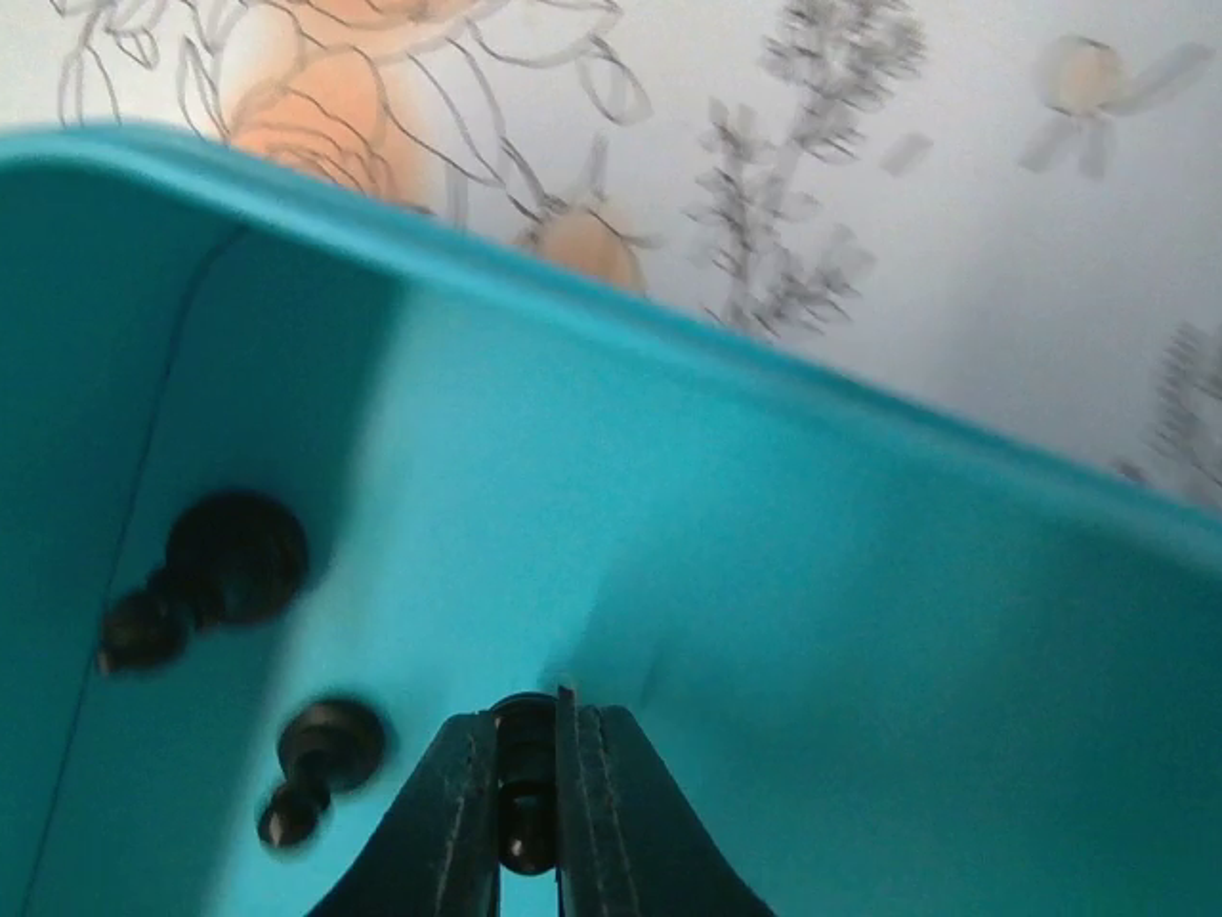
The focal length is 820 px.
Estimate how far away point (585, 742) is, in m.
0.082
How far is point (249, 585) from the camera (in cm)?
10.7
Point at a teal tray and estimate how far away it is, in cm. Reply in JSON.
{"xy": [963, 663], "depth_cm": 11.2}
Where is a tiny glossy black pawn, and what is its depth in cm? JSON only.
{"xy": [333, 740], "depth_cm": 11.5}
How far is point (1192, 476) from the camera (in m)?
0.106
